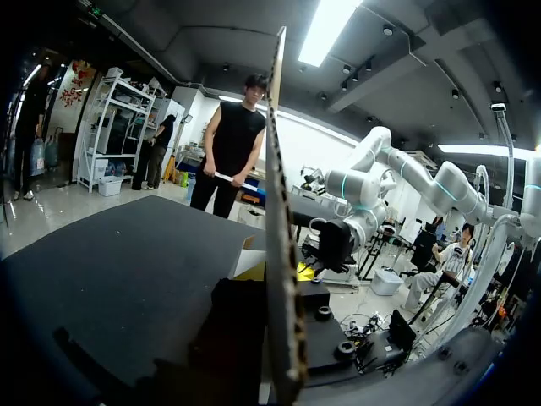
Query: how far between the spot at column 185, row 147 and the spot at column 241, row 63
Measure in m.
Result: 2.61
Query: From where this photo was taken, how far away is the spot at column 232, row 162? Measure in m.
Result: 1.19
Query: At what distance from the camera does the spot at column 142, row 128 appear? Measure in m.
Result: 2.62
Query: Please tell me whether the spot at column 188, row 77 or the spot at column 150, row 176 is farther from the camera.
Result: spot at column 188, row 77
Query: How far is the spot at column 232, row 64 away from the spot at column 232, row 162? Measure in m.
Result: 3.98
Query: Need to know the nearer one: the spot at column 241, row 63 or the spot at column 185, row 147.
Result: spot at column 241, row 63
